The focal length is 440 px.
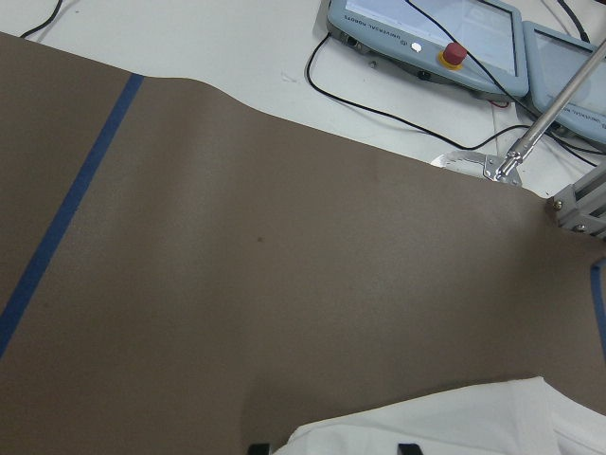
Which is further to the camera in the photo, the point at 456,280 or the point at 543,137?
the point at 543,137

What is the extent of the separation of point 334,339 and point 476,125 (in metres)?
0.439

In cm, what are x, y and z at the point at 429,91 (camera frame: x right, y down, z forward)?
(17.3, -19.0, 60.5)

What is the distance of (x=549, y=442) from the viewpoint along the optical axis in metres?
0.281

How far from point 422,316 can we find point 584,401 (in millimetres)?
127

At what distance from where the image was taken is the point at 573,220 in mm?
371

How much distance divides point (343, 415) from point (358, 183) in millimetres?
172

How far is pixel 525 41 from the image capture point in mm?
687

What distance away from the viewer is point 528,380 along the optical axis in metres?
0.298

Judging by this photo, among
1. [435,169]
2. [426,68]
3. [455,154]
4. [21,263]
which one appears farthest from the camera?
[426,68]

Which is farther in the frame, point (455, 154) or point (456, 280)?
point (455, 154)

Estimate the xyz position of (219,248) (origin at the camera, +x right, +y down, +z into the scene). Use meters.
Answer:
(-0.055, 0.012, 0.289)

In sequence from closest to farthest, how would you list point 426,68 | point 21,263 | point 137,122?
point 21,263 → point 137,122 → point 426,68

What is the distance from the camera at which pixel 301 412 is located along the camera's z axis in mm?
252

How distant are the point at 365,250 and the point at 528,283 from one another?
13.5 cm

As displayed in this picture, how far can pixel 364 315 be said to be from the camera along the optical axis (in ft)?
0.959

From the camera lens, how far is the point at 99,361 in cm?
23.7

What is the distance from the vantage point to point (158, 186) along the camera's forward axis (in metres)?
0.299

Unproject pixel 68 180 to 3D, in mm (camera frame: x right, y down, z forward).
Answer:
(-152, -32, 284)

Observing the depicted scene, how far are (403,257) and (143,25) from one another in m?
0.421

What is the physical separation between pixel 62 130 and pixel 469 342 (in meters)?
0.315

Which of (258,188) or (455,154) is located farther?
(455,154)

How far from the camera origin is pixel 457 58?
57.7 centimetres
